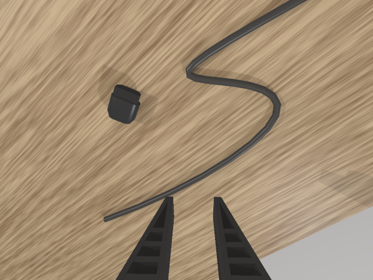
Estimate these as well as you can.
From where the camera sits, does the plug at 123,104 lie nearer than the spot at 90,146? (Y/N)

Y

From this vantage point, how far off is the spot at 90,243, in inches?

12.6 inches

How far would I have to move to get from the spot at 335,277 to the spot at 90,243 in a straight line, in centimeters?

52.2 centimeters

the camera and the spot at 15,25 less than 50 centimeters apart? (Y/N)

Y

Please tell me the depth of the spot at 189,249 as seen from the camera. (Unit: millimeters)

318 millimeters

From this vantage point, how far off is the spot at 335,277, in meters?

0.502 meters

